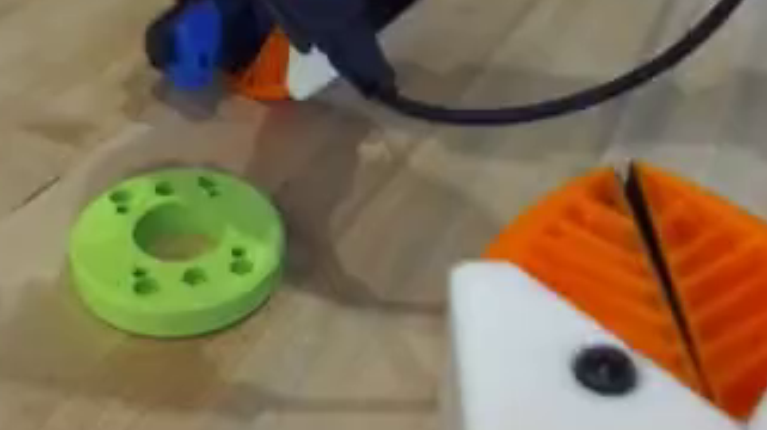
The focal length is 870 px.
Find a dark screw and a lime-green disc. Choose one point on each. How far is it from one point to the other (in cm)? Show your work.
Dark screw: at (600, 364), depth ≈ 11.6 cm
Lime-green disc: at (175, 252), depth ≈ 38.3 cm
Gap in the image plane ≈ 13.1 cm
Depth gap = 38.3 - 11.6 = 26.7 cm
Total distance = √(gap in the image plane² + depth gap²) = √(13.1² + 26.7²) = 29.7 cm
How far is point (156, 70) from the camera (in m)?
0.499
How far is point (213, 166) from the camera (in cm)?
43.7
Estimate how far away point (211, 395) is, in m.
0.331
